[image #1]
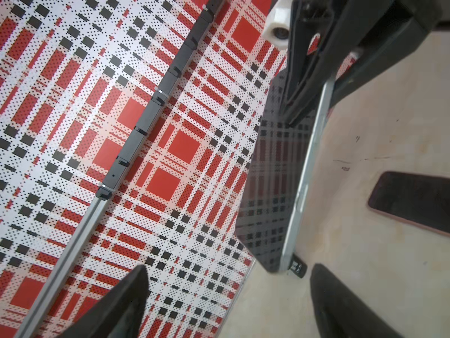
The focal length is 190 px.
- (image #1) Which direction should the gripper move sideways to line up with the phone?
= right
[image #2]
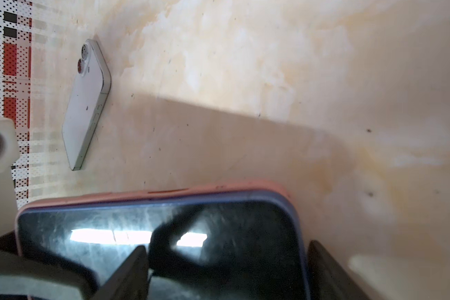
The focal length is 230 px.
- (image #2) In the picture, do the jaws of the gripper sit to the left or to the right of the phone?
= right
